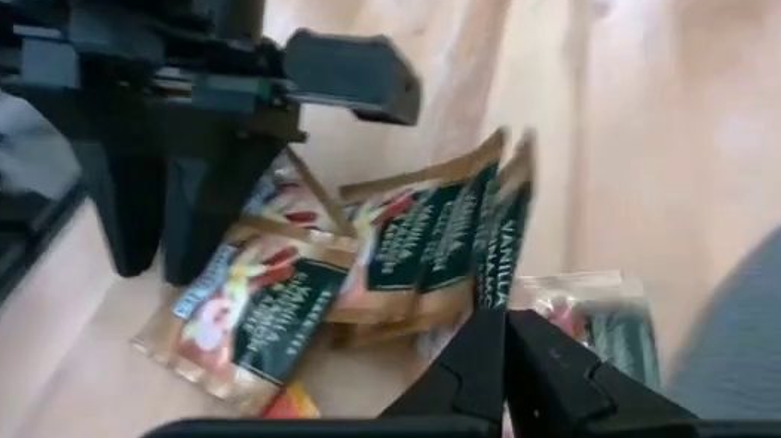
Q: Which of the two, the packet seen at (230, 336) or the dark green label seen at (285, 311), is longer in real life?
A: packet
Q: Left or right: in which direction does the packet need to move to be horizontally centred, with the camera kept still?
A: right
